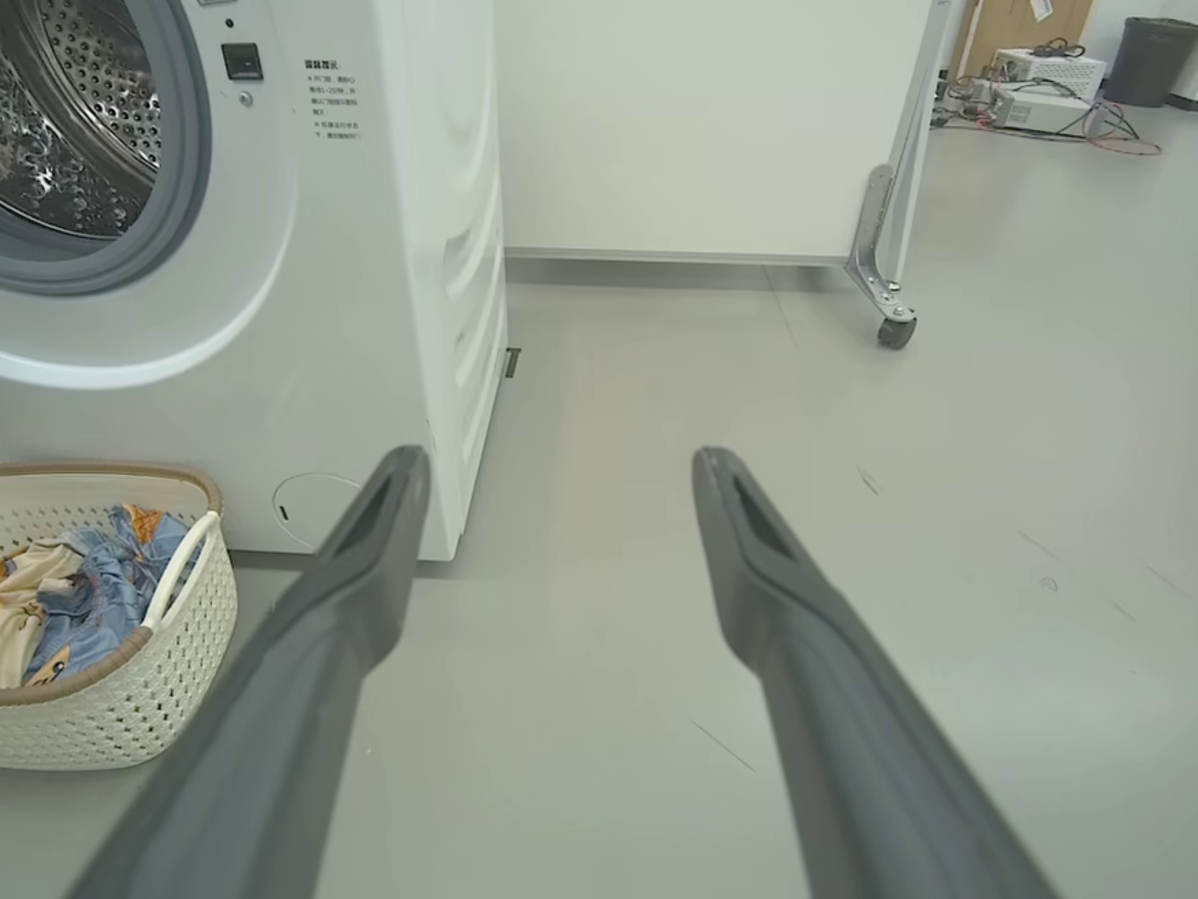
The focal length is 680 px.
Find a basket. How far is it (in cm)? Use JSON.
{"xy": [100, 719], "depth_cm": 46.5}
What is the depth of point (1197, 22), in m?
2.22
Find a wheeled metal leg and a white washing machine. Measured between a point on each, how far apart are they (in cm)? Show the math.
Wheeled metal leg: at (878, 288), depth ≈ 106.3 cm
White washing machine: at (209, 246), depth ≈ 48.7 cm
Gap across the image ≈ 78.8 cm
Depth gap = 106.3 - 48.7 = 57.6 cm
Straight-line distance = √(gap across the image² + depth gap²) = √(78.8² + 57.6²) = 97.6 cm
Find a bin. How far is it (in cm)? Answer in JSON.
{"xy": [1157, 45], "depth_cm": 223.8}
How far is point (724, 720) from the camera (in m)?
0.56
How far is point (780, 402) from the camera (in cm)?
91.9
